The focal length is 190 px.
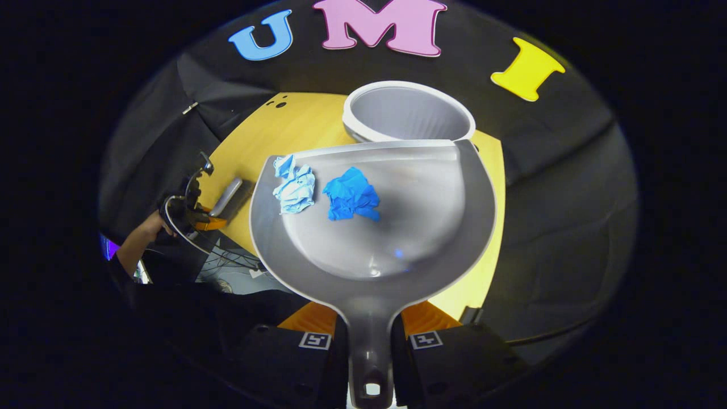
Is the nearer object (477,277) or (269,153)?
(477,277)

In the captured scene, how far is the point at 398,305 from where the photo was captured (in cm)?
9.4

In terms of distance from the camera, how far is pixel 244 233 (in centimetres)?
28.8

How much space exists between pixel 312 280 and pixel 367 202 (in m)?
0.089

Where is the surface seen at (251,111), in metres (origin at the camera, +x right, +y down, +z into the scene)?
(-0.467, -0.458, 0.541)

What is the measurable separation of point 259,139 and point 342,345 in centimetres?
49.5

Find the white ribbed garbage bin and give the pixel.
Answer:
(408, 111)

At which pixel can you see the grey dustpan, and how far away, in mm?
(432,227), 150 mm

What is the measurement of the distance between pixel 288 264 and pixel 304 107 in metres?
0.491

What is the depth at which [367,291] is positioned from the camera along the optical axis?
11.8 cm

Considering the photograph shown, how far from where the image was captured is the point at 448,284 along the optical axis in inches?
3.77

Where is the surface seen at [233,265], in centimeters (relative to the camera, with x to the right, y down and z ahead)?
(-90.9, 44.5, 96.5)

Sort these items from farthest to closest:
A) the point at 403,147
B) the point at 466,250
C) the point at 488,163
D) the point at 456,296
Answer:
the point at 488,163, the point at 456,296, the point at 403,147, the point at 466,250

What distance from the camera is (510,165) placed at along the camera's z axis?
0.360m

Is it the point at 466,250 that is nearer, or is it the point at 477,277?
the point at 466,250

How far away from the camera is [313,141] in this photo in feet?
1.193

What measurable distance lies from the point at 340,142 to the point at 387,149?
227mm

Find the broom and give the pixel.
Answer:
(227, 196)

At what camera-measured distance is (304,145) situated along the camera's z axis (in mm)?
360

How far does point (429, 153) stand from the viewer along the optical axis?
0.162 metres
